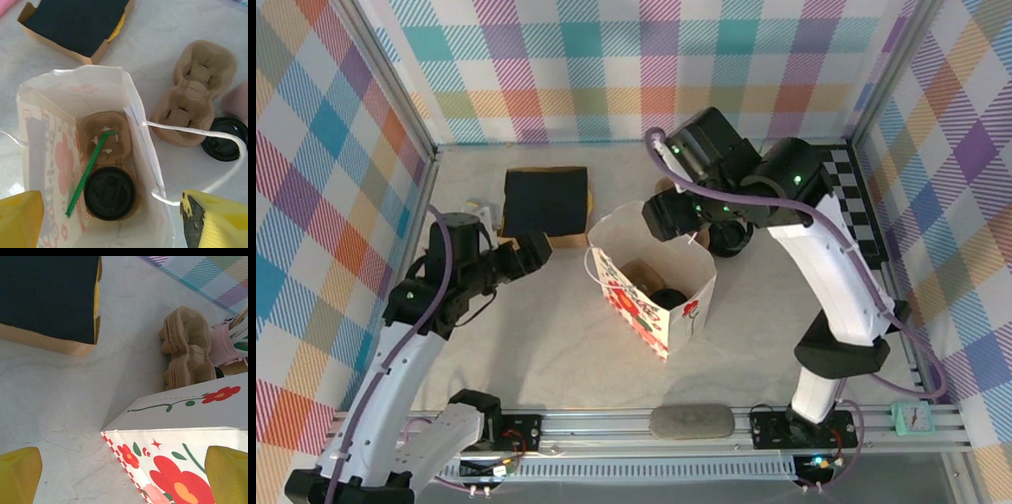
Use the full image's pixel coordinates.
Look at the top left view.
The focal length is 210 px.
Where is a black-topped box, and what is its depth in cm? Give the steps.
Pixel: (78, 18)
Opposite edges: (24, 28), (120, 28)
Span in pixels = 120 - 24 = 96 px
Real span: about 22.7 cm
Depth = focal length * real span / span in pixels = 210 * 22.7 / 96 = 49.7 cm
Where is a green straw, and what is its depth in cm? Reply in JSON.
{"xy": [87, 170], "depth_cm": 38.1}
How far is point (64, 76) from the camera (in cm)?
23.5
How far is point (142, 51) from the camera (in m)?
0.514
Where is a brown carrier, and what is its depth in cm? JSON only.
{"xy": [94, 126], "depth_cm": 46.0}
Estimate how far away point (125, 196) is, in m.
0.344
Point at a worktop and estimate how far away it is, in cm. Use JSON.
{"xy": [163, 41], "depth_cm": 51.6}
